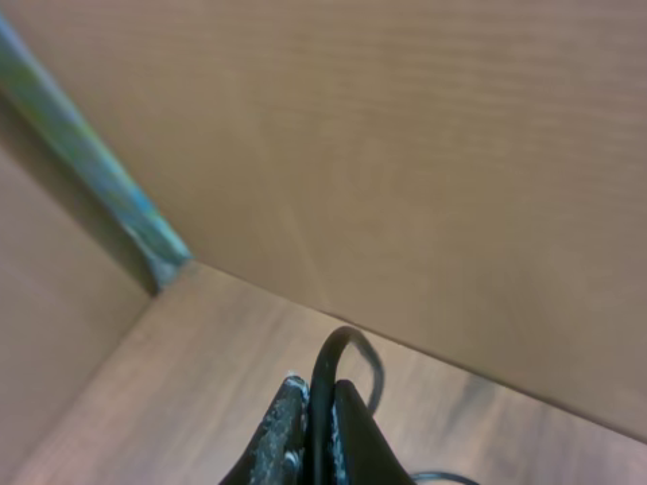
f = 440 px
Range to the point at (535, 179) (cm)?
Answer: 19.4 cm
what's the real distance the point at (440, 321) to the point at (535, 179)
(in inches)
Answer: 7.6 in
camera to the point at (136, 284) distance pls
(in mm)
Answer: 532 mm
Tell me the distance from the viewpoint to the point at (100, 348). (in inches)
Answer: 20.0 in
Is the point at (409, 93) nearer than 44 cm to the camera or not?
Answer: yep
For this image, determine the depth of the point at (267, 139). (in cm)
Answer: 27.2 cm
